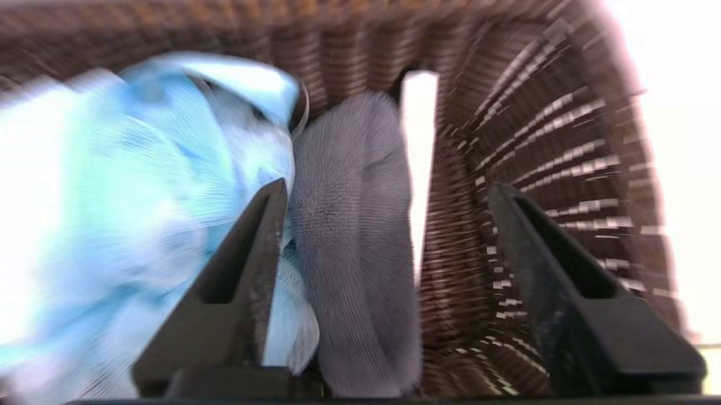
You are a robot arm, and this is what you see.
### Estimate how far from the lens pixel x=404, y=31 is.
15.7 centimeters

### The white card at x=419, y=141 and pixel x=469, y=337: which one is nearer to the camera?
the white card at x=419, y=141

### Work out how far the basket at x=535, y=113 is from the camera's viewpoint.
17.7 centimeters

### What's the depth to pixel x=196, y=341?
7.4 centimeters

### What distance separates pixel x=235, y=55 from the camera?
16.0 centimeters

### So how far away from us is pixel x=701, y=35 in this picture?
22.9 centimeters

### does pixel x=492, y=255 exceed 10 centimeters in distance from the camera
yes

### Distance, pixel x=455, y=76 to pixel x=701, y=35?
17.6 centimeters

